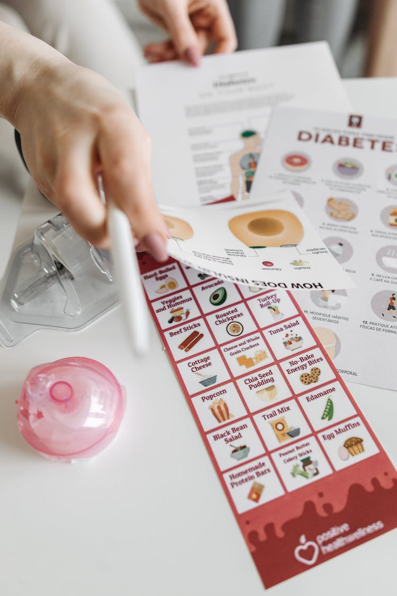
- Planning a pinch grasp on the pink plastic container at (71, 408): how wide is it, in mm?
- about 75 mm
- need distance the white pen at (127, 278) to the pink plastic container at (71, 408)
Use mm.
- about 135 mm
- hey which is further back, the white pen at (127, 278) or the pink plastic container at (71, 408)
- the pink plastic container
